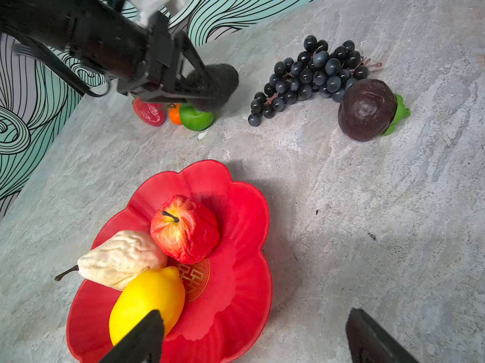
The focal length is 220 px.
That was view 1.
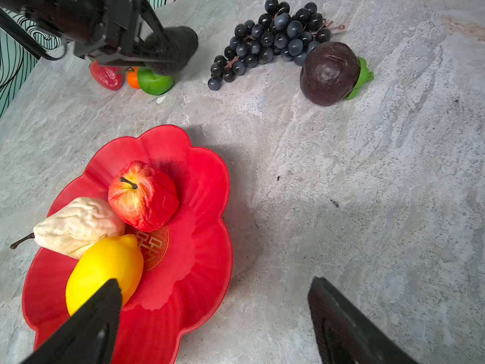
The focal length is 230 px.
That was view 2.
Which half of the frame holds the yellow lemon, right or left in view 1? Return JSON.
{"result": "left"}

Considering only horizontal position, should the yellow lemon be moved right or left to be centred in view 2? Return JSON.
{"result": "right"}

